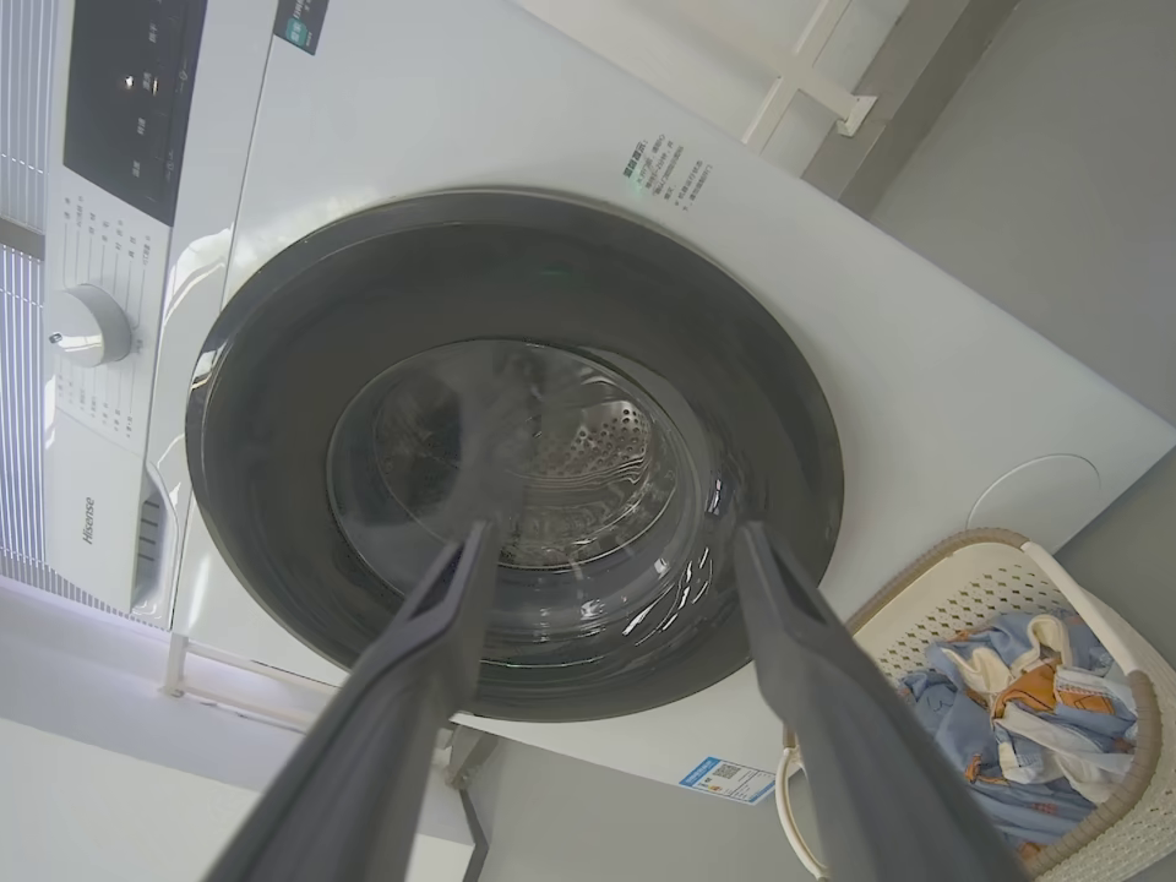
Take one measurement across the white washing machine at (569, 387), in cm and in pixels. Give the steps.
Real span ≈ 77.9 cm
Endpoints: (48, 232), (1071, 536)
Span in pixels = √((1071 - 48)² + (536 - 232)²) = 1067 px
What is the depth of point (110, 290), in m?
0.39
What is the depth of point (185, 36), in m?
0.31
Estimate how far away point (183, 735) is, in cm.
142.0
